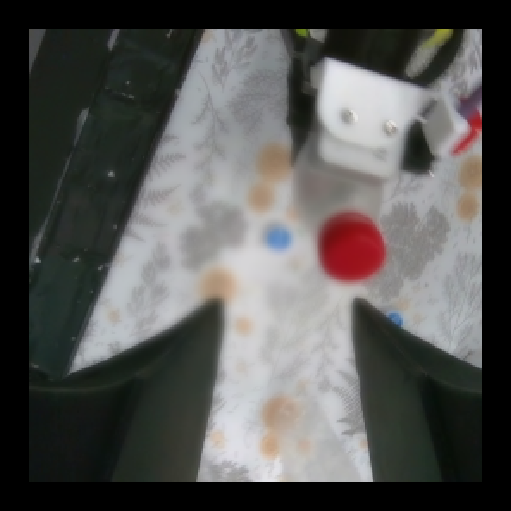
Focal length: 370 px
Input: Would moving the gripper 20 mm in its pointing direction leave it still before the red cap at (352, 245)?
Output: Yes.
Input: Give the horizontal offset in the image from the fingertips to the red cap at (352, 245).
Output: Right: 30 mm.
